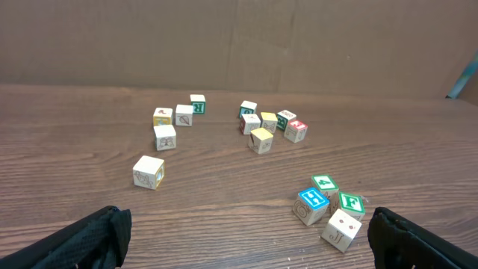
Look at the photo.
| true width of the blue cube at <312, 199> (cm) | 4.1 |
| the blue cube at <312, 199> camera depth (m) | 0.305 |
